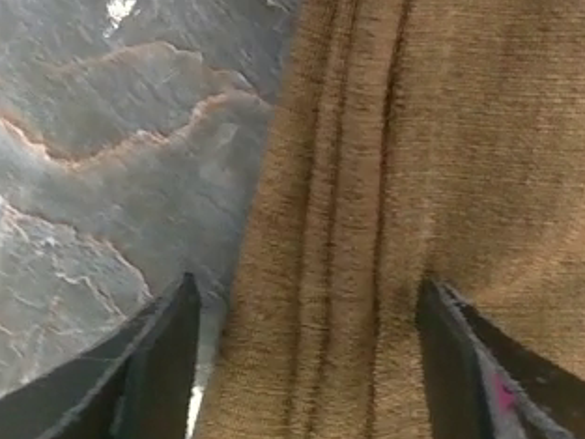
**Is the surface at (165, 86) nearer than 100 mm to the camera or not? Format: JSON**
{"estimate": false}

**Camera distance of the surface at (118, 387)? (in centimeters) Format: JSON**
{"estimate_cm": 9}

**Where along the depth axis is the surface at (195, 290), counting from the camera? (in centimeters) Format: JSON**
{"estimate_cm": 15}

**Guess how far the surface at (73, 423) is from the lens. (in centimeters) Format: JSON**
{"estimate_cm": 8}

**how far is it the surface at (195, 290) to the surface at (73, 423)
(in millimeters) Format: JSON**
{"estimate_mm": 65}

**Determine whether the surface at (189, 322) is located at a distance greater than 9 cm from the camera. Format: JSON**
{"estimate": true}

